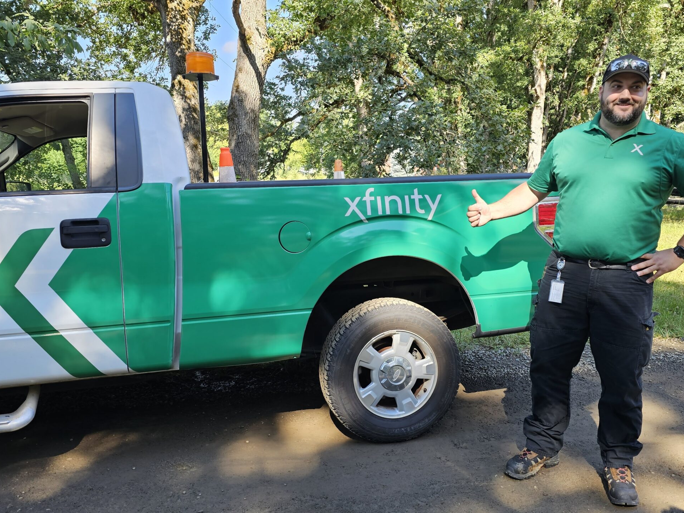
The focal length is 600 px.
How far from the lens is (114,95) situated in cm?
308

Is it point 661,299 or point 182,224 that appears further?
point 661,299

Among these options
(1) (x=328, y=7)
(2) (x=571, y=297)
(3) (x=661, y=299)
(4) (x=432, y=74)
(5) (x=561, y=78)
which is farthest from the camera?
(5) (x=561, y=78)

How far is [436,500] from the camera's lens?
9.04ft

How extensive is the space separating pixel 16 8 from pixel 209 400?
13378mm

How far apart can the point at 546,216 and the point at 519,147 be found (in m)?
7.54

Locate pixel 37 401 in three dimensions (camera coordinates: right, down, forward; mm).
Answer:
(-1461, 697, 2956)

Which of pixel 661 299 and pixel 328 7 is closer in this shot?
pixel 661 299

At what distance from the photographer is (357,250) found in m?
3.16

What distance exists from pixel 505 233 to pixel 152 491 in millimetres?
2268

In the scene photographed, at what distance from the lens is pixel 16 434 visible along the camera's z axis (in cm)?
363

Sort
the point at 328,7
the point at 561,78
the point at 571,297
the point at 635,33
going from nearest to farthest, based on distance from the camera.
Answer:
the point at 571,297
the point at 328,7
the point at 635,33
the point at 561,78

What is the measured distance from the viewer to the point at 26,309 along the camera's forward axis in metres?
2.81

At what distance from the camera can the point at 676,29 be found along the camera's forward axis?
14.7m

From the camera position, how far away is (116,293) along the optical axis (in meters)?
2.90

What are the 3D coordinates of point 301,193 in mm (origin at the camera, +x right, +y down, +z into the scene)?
(-207, -324, 3110)

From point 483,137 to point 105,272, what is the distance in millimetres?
8196

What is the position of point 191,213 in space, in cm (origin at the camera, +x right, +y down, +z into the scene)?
(-74, -21, 299)

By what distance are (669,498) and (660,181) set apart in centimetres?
146

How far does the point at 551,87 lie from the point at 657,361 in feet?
70.9

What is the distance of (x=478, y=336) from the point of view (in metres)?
3.44

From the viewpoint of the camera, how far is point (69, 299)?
9.34 ft

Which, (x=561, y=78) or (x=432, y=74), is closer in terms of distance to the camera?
(x=432, y=74)
